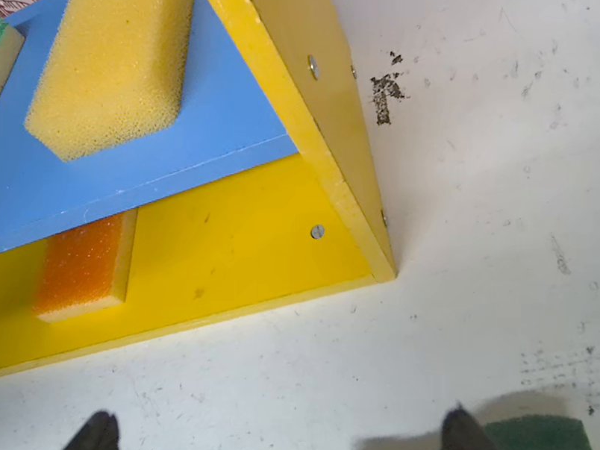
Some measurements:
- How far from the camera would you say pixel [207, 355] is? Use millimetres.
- About 336 mm.
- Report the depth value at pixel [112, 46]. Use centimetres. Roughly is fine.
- About 23 cm.
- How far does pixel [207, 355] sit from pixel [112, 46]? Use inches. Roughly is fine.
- About 8 in.
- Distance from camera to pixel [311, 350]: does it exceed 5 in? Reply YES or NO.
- YES.
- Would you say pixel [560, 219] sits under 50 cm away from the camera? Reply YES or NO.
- YES.
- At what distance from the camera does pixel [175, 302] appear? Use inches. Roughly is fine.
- About 14 in.
